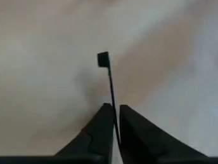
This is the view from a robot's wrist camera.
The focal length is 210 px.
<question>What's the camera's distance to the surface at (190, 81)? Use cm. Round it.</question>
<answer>approximately 14 centimeters</answer>
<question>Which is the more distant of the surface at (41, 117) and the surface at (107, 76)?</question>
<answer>the surface at (107, 76)</answer>
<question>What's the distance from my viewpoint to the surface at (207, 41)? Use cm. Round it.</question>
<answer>approximately 16 centimeters</answer>
